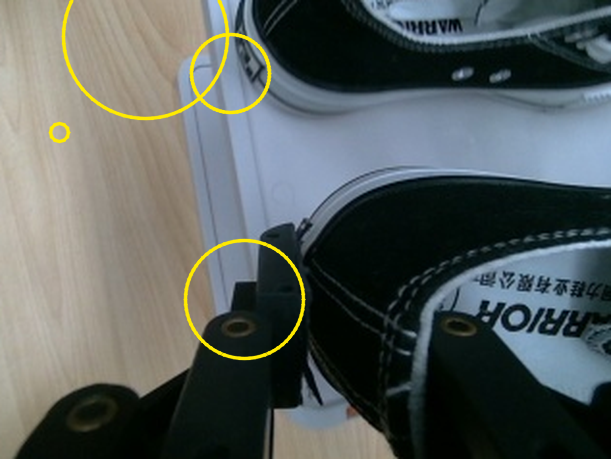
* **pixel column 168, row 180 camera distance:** 13.1in
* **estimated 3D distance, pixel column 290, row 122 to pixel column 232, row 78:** 1.2in
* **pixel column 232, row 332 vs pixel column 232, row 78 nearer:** Pixel column 232, row 332
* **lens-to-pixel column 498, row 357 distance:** 2.5in
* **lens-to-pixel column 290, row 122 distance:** 7.5in
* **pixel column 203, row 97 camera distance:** 13.2in
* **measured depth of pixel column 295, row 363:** 3.2in
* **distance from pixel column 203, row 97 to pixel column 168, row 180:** 2.9in
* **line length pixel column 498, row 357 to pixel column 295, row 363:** 1.4in
